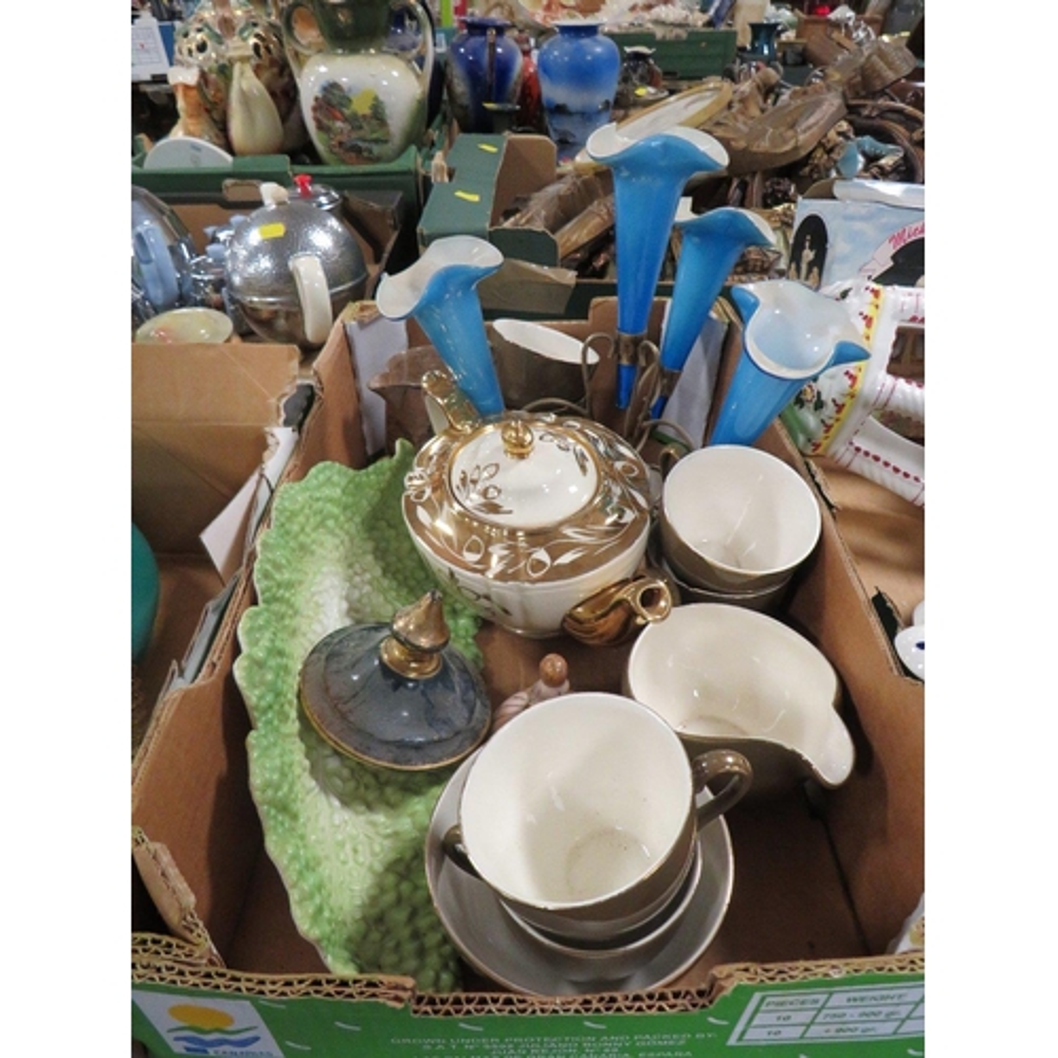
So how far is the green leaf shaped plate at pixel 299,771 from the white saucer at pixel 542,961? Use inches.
5.6 in
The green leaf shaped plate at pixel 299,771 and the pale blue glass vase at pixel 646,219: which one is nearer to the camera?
the green leaf shaped plate
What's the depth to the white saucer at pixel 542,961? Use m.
0.475 m
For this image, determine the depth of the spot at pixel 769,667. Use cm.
57.5 cm
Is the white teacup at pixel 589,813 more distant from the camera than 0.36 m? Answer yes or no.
yes
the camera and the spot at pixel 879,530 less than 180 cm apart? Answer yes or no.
yes
